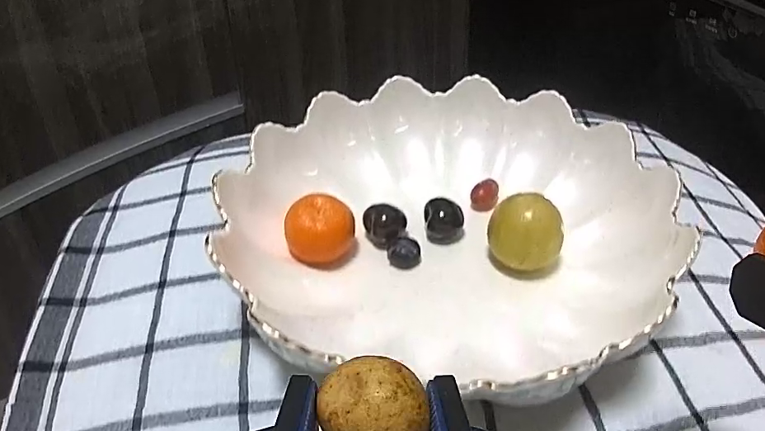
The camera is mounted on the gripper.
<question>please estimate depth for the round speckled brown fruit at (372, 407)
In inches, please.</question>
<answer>4.2</answer>
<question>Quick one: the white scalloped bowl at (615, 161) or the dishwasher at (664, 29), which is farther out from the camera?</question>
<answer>dishwasher</answer>
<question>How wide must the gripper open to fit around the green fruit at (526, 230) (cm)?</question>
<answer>4.7</answer>
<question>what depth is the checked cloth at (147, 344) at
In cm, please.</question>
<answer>28.6</answer>
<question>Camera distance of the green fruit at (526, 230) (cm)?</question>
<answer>28.9</answer>
